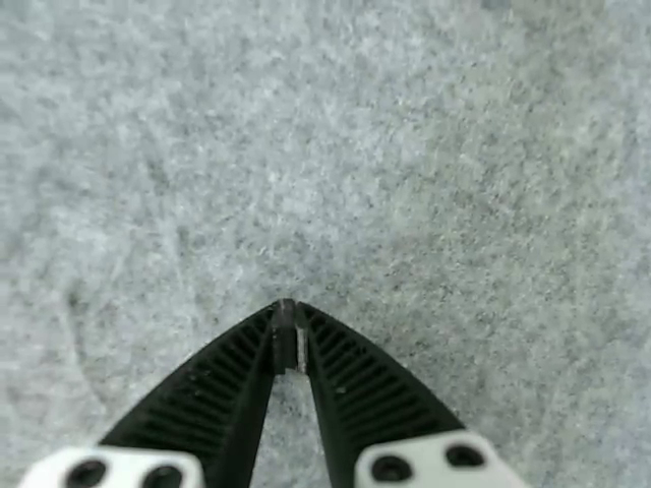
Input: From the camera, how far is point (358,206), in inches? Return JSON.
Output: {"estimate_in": 4.7}
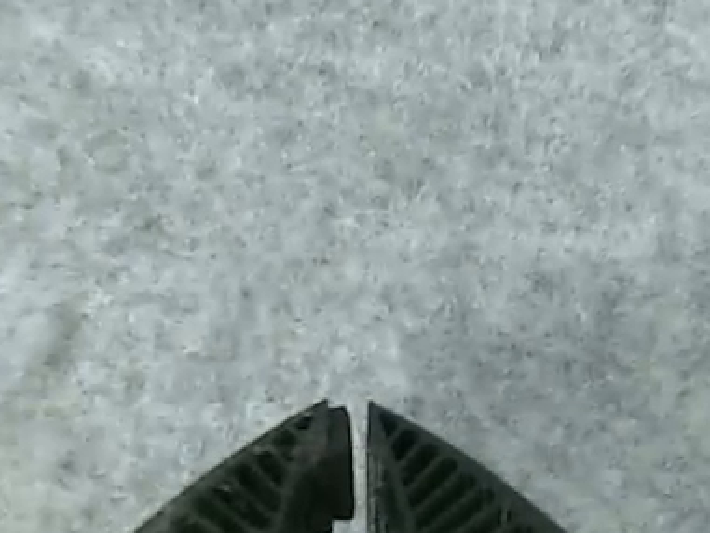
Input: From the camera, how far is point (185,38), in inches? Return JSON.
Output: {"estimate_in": 5.7}
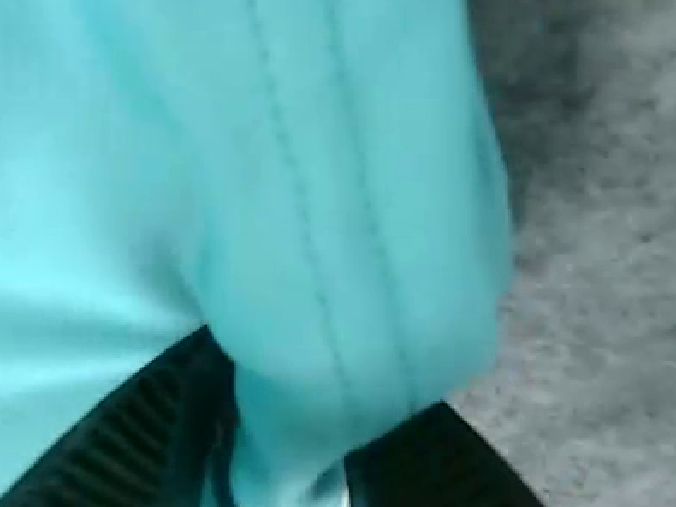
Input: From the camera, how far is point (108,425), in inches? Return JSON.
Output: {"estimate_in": 4.1}
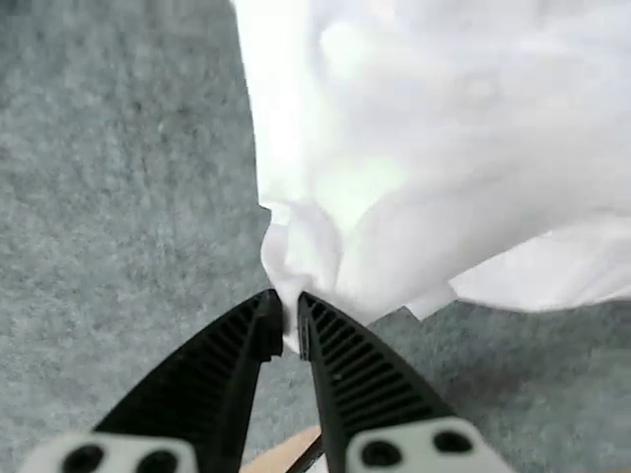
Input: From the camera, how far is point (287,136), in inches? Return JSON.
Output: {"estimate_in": 6.3}
